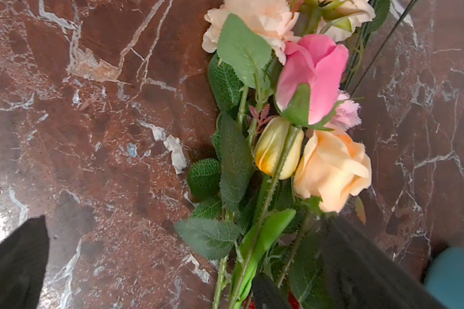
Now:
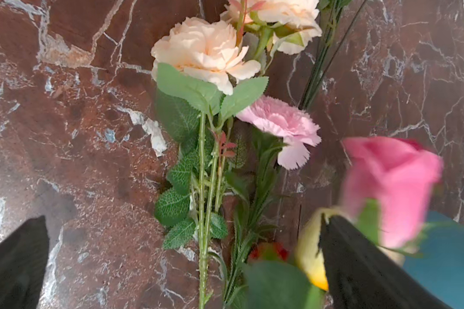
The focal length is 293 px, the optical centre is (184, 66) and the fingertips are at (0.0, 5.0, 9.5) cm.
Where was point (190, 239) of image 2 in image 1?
[205, 260]
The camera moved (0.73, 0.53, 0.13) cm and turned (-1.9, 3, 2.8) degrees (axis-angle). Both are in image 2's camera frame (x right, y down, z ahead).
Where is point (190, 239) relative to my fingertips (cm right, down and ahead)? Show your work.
In image 1: (205, 260)
Lens distortion: small
Without the rotation = (205, 260) rotated by (1.9, -3, -2.8) degrees = (198, 245)
Disparity in x = 198 − 190 = 8 px, too small to triangulate
Depth ≈ 25.5 cm
Right of the camera ≈ 0.5 cm
Down from the camera ≈ 14.1 cm
Offset = (right, down, depth) − fingertips = (0.5, 14.1, 25.5) − (0.0, 5.0, 9.5) = (0.5, 9.1, 16.0) cm
Between the fingers? no
